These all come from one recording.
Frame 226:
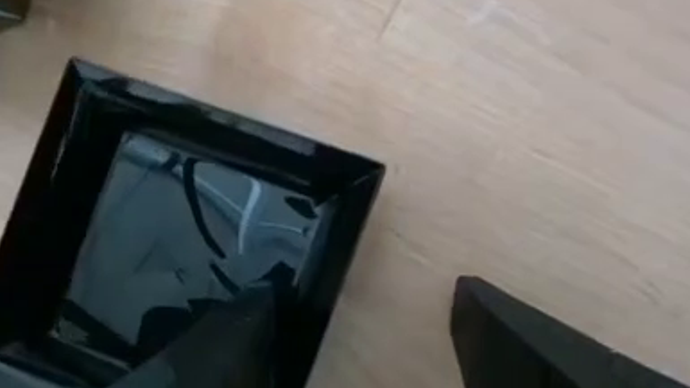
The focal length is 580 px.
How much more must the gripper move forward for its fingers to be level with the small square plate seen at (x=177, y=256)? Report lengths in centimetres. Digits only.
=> 0.7
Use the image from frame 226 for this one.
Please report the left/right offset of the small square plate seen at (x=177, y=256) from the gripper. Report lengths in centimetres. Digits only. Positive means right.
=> -3.5
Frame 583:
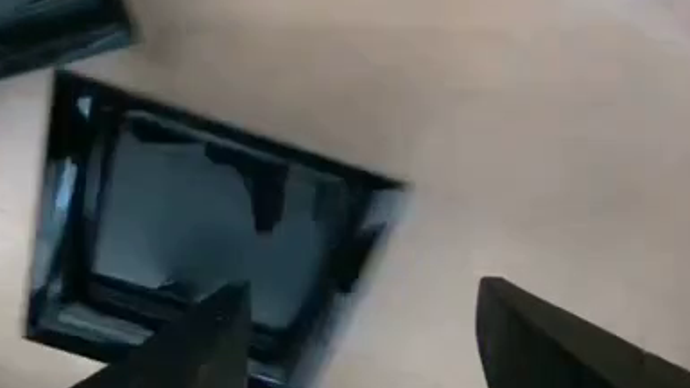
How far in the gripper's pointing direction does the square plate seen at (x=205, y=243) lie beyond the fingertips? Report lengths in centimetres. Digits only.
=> 1.6
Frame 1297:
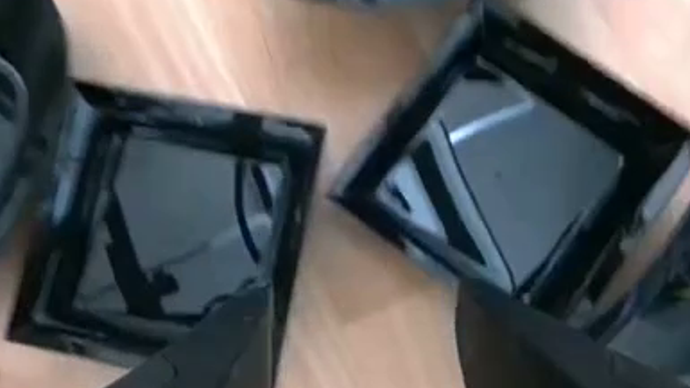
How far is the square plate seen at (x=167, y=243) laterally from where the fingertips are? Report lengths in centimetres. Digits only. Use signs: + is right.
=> -4.5
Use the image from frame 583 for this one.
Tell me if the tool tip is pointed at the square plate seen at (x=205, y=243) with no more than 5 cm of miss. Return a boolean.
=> True
